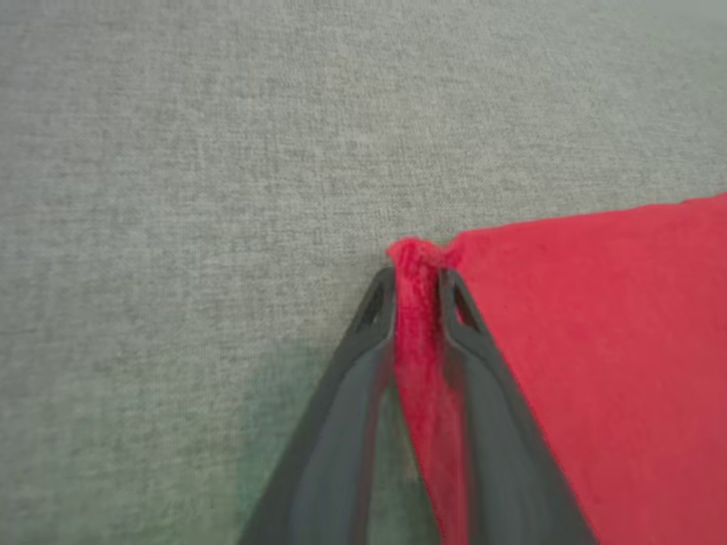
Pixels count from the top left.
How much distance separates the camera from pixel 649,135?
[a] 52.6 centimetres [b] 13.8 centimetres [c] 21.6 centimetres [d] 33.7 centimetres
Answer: b
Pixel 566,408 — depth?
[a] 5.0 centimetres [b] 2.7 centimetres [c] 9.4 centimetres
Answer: c
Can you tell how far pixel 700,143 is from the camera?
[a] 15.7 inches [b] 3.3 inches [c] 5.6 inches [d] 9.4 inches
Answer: c
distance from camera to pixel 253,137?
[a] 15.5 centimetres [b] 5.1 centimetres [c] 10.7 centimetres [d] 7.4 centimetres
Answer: c
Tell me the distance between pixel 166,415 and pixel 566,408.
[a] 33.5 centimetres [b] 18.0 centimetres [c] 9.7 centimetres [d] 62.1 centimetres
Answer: c
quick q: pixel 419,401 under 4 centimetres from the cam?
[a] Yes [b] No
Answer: b
